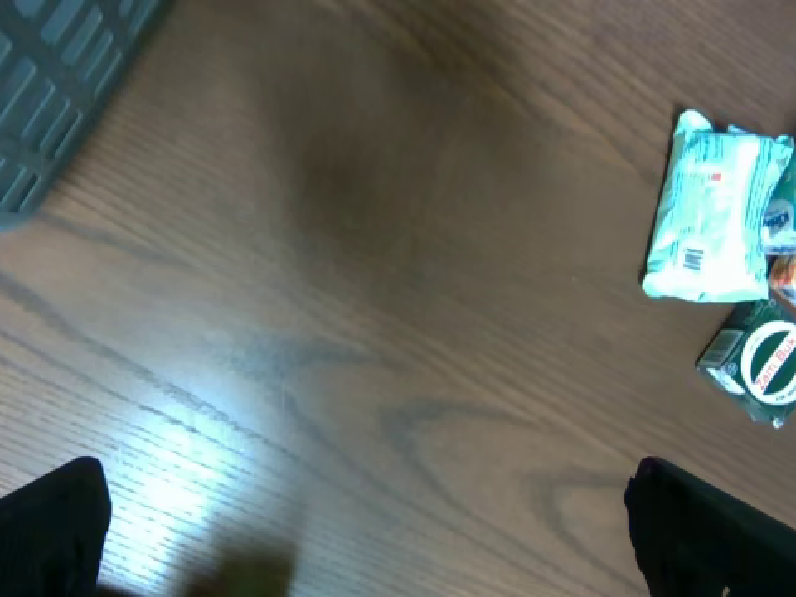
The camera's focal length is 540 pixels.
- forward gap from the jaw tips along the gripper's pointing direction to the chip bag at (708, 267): 248 millimetres.
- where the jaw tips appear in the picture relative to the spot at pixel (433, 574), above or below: Above.
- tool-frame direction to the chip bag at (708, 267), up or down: Down.
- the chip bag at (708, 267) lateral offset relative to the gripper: 222 millimetres right.
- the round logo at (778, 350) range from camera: 357 millimetres.
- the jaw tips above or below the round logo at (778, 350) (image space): Below.
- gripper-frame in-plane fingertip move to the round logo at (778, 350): 277 millimetres right / 115 millimetres down.
